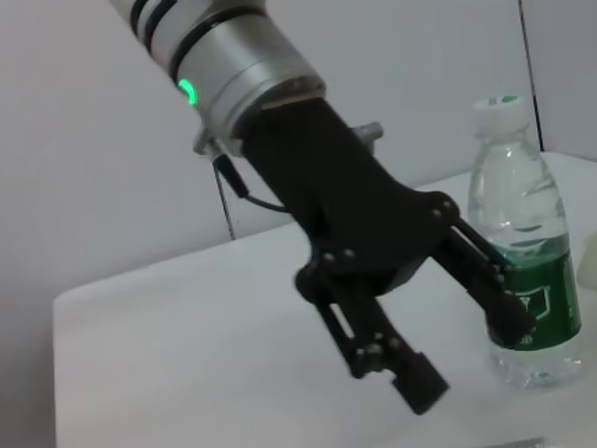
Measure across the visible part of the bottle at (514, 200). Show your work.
Physical span ≈ 17.9 cm
Opposite edges: (498, 97), (544, 386)
Span in the image = sqrt((544 - 498)^2 + (386 - 97)^2) = 293 px
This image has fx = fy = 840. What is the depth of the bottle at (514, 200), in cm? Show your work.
Distance = focal length * physical span / span in the image = 840 * 17.9 / 293 = 51.3 cm
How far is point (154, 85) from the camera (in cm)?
88.5
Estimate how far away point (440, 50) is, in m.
1.002
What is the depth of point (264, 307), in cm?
72.6
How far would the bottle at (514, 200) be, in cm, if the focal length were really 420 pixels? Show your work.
Distance = focal length * physical span / span in the image = 420 * 17.9 / 293 = 25.7 cm
